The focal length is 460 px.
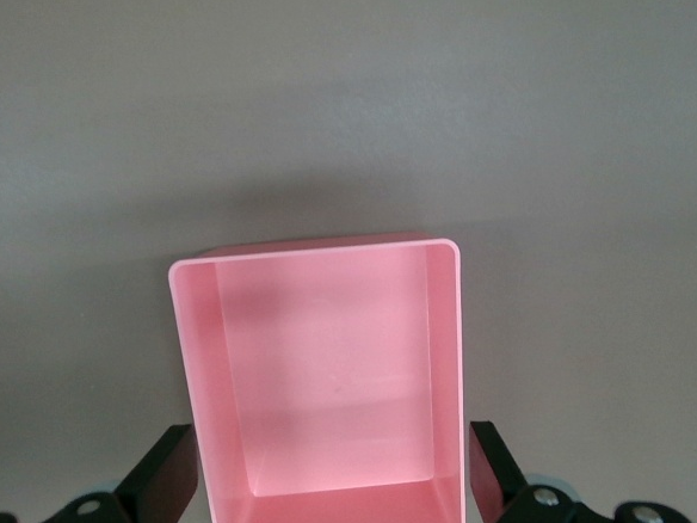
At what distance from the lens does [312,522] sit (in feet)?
1.651

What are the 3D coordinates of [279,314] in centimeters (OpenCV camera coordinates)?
(-7.3, 5.7, 49.5)

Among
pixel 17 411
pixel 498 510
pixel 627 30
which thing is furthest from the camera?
pixel 17 411

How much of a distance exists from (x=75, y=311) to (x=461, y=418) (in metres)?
0.407

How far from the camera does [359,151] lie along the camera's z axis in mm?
460

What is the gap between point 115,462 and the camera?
1.743ft

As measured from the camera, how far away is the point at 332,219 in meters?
0.475

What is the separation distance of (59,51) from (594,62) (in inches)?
20.18

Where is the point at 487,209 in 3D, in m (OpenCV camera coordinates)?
(0.144, -0.054, 0.475)

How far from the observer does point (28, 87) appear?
44.1 centimetres

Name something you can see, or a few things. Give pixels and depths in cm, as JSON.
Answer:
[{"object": "pink bin", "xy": [444, 357], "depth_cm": 45.1}]

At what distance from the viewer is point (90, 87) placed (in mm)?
442

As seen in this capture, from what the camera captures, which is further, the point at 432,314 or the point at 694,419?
the point at 694,419

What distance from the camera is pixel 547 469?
547 millimetres

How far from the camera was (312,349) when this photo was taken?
0.505 m

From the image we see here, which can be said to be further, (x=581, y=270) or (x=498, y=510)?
(x=581, y=270)

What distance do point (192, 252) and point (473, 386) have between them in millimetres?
340

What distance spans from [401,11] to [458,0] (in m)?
0.055
